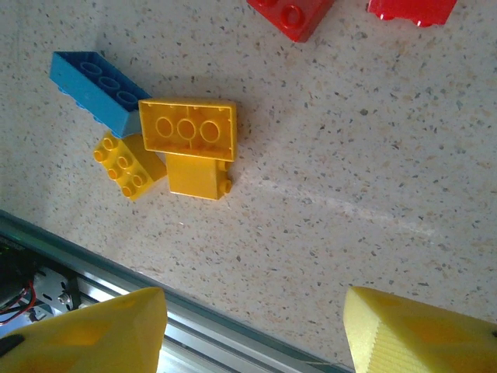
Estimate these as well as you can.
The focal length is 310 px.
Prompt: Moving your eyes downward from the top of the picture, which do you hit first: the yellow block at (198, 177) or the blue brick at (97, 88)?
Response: the blue brick

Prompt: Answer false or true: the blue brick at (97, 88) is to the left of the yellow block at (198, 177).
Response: true

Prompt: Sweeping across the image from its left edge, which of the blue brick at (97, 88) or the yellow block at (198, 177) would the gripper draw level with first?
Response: the blue brick

